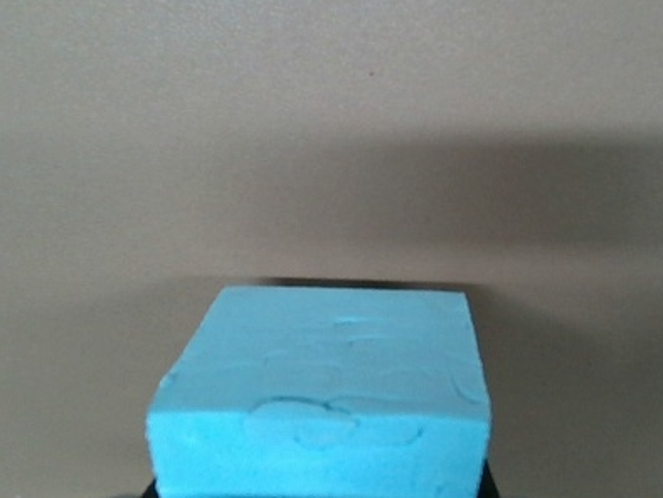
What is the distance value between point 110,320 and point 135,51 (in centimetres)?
8.3

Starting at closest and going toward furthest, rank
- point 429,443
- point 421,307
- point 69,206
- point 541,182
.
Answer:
point 429,443 < point 421,307 < point 541,182 < point 69,206

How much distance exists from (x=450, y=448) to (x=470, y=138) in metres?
0.09

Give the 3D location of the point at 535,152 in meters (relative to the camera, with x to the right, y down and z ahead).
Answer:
(0.056, -0.027, 0.174)

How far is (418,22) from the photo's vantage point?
0.17 m

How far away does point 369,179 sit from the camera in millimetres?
184

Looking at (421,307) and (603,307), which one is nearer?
(421,307)

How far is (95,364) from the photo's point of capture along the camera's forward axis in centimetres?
21.5

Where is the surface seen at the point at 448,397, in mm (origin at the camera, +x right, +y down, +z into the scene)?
(21, 27, 119)

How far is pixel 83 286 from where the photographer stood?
20.8 centimetres

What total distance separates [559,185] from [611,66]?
0.03 m

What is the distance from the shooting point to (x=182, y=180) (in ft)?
0.63

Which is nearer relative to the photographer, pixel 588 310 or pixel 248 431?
pixel 248 431

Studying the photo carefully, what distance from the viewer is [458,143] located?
0.581ft

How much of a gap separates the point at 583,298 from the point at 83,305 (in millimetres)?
152

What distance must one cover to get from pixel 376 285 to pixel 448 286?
21 millimetres

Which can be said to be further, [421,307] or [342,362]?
[421,307]

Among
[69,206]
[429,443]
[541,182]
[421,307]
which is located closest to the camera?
[429,443]

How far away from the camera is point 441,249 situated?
18.6 centimetres

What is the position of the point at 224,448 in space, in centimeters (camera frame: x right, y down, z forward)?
(-1.8, 3.5, 11.6)

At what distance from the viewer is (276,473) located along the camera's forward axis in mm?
118

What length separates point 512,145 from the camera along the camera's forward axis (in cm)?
17.5

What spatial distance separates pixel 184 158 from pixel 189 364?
3.16 inches
